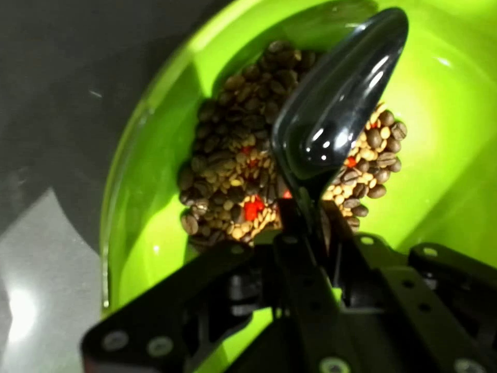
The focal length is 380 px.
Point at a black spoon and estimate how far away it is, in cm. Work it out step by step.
Pixel: (340, 96)
Opposite edges: (295, 90), (364, 124)
Size in the image = √((364 - 295)² + (124 - 90)²) = 77 px
Actual size ≈ 2.9 cm
Distance from the camera = focal length × actual size / size in the image = 380 × 2.9 / 77 = 14.3 cm
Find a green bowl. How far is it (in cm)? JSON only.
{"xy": [468, 103], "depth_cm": 17.2}
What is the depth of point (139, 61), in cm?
17.2
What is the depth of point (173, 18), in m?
0.170
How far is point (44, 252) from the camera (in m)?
0.191
